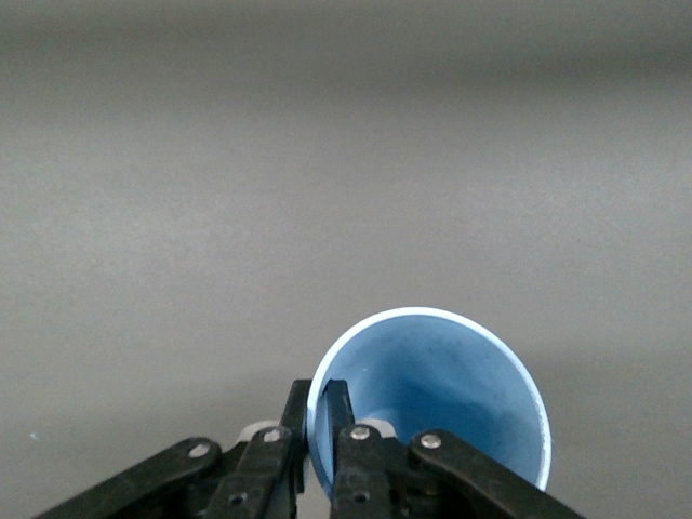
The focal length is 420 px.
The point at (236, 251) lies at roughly 367 mm from the camera.
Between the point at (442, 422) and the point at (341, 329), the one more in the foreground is the point at (442, 422).
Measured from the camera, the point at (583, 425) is 360 mm away.
